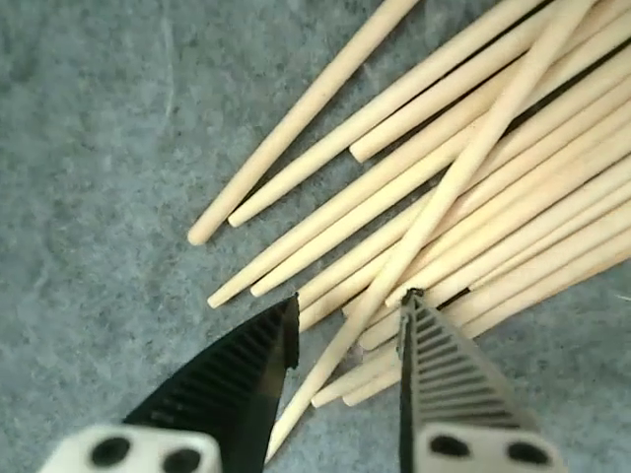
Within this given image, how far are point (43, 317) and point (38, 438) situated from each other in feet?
0.20

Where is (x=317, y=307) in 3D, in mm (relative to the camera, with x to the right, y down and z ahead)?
(1, 22, 138)

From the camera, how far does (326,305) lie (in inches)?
5.38

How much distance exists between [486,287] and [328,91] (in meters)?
0.07

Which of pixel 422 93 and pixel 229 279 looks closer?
pixel 422 93

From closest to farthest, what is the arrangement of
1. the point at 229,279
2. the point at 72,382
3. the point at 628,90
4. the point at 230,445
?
the point at 230,445
the point at 628,90
the point at 229,279
the point at 72,382

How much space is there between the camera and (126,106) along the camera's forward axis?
0.390 ft

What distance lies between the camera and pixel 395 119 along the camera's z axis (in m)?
0.11

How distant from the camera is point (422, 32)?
0.11 m

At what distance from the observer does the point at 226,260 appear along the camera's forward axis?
136mm

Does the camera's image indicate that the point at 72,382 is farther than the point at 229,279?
Yes

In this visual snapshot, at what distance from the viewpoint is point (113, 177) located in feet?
0.42

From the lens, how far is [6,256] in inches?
5.50

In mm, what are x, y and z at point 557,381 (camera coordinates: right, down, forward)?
(80, 48, 147)

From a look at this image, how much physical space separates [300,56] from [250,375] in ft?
0.25

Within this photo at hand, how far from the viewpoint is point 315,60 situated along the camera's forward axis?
0.11m

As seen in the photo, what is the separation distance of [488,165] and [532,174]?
0.039ft

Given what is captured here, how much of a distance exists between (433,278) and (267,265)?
0.05 metres

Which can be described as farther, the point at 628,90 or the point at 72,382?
the point at 72,382

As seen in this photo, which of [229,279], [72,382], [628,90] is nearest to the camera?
[628,90]

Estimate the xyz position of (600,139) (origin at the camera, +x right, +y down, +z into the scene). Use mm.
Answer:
(70, -24, 110)

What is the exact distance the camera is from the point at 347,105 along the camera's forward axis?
0.376 feet

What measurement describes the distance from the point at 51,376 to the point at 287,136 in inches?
4.89
